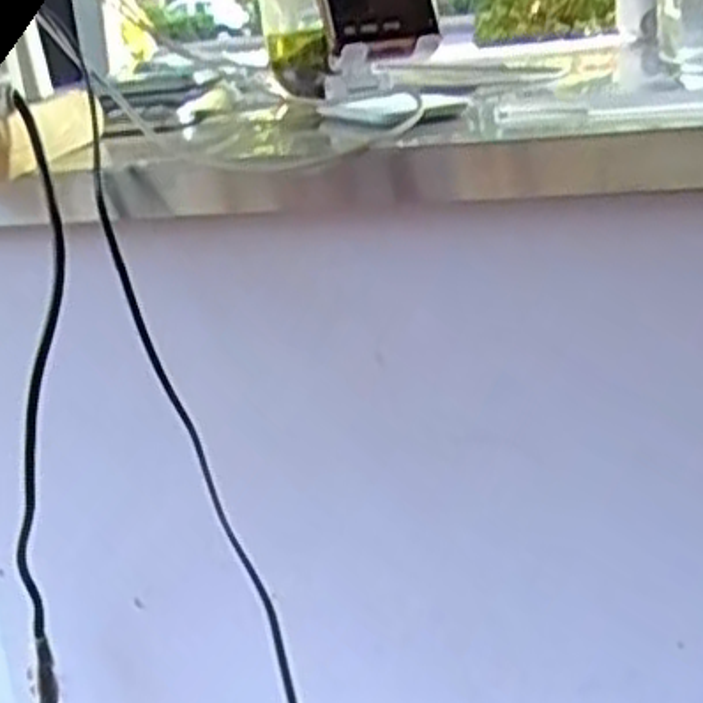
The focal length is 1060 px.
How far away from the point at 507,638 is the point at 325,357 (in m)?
0.201

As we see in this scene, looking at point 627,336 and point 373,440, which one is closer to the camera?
point 627,336

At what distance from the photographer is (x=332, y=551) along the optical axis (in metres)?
0.639

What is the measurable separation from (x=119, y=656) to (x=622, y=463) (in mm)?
345

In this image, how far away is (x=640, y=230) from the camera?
1.624 ft

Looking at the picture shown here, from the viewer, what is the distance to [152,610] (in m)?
0.680

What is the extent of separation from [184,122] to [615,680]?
1.449ft

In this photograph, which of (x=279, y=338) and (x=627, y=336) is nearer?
(x=627, y=336)

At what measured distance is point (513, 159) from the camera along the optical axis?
49.2 cm

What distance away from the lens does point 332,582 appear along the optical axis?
2.114 feet

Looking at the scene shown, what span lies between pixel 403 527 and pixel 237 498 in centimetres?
10.0

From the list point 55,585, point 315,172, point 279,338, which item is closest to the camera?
point 315,172

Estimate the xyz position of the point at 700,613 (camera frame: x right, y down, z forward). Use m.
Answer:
(0.196, 0.147, 0.601)

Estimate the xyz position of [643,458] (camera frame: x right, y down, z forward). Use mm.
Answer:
(157, 57, 572)

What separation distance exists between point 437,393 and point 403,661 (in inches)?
7.00

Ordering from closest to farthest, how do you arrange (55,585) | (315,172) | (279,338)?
1. (315,172)
2. (279,338)
3. (55,585)

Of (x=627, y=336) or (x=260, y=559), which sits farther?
(x=260, y=559)

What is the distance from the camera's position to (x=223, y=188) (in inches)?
21.56

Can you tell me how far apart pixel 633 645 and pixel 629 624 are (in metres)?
0.013

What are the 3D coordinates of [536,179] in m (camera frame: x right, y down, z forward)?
(0.086, -0.081, 0.497)

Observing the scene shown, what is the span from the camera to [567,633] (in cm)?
62.5

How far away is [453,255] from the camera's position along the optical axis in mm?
535

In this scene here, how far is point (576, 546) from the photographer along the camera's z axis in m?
0.607
